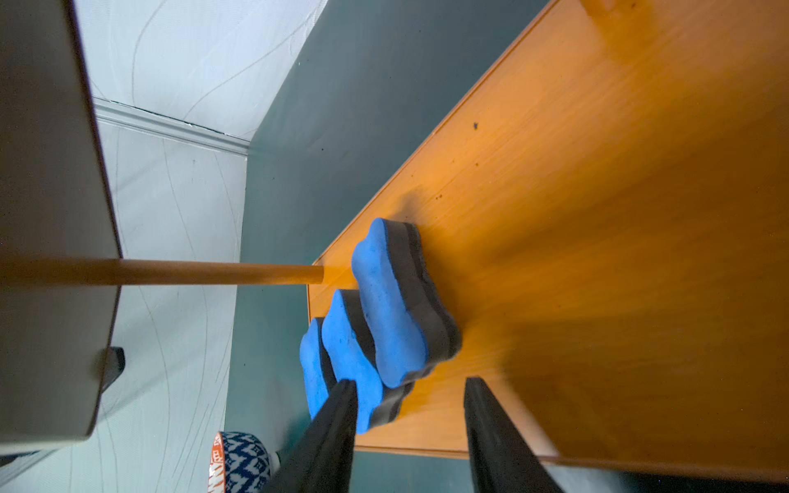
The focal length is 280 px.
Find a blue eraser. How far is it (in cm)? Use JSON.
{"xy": [414, 331], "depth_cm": 11.5}
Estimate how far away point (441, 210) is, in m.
0.14
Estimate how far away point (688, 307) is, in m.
0.07
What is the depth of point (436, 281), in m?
0.14
